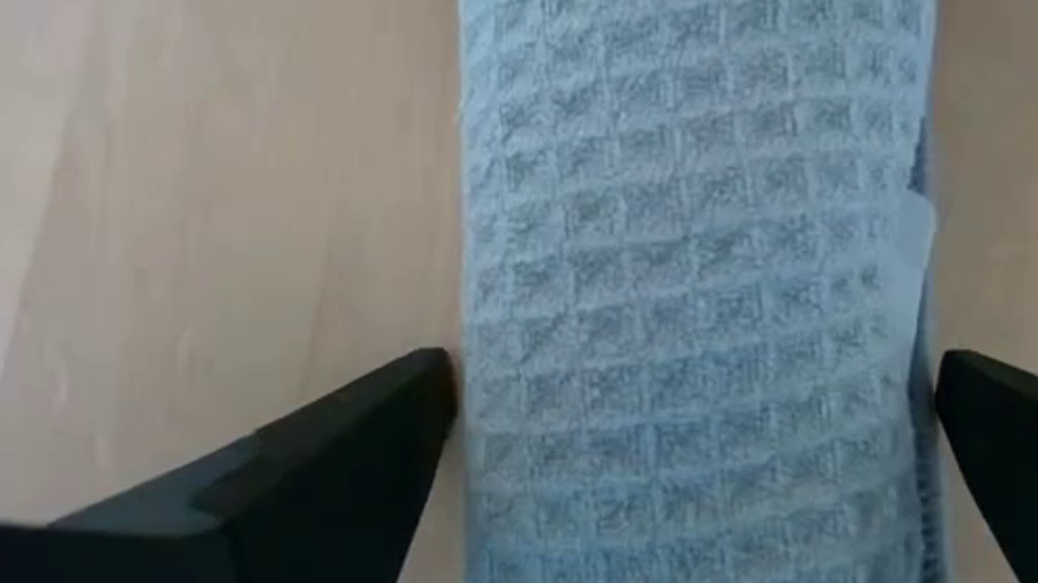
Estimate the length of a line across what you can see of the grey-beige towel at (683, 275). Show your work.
True span: about 6.8 cm
Endpoints: (463, 279), (925, 272)
Span in pixels = sqrt((925 - 463)^2 + (279 - 272)^2) = 462 px
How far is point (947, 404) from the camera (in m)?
0.091
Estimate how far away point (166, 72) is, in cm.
11.3
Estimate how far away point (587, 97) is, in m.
0.092
